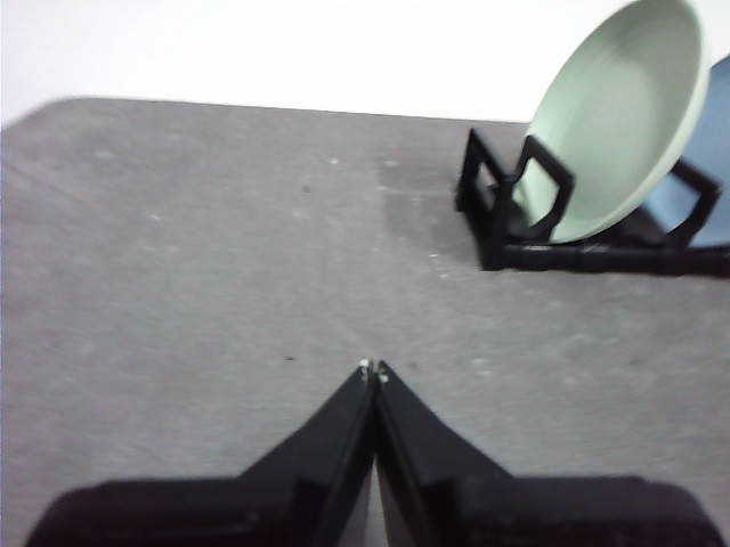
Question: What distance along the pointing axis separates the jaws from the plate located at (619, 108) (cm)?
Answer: The approach depth from the fingertips to the plate located at (619, 108) is about 33.7 cm.

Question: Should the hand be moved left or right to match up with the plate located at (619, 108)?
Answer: Measured against the claw, the plate located at (619, 108) lies right.

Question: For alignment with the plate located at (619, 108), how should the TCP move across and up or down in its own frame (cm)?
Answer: To center the plate located at (619, 108) on the tool axis, the gripper moves 20.4 cm right and 4.9 cm up.

